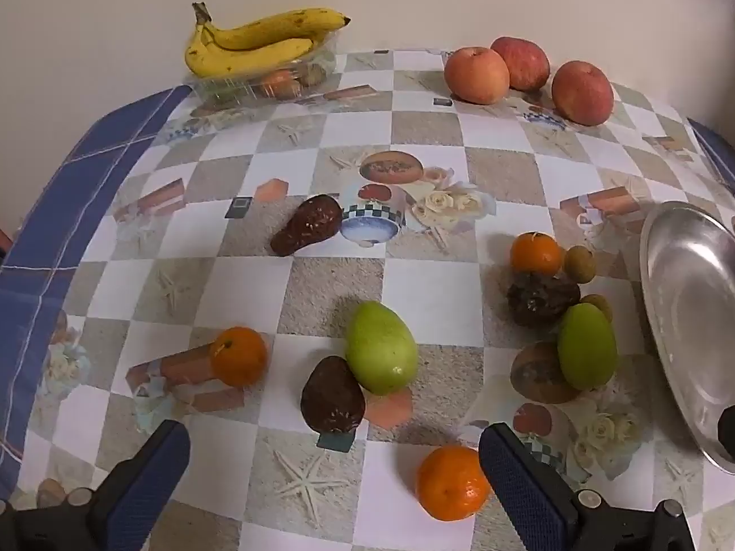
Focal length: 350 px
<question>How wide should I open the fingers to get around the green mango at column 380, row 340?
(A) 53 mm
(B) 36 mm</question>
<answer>(B) 36 mm</answer>
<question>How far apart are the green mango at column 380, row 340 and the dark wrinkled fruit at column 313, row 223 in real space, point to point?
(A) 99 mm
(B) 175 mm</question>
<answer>(A) 99 mm</answer>
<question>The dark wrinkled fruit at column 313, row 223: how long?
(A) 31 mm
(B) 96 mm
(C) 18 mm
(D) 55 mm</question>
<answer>(D) 55 mm</answer>
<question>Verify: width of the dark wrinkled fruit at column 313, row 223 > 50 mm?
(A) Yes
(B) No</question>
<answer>(B) No</answer>
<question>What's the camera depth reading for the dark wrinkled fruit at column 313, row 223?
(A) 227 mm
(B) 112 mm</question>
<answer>(A) 227 mm</answer>
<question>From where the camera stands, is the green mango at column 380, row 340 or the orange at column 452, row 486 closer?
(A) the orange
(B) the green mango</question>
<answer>(A) the orange</answer>
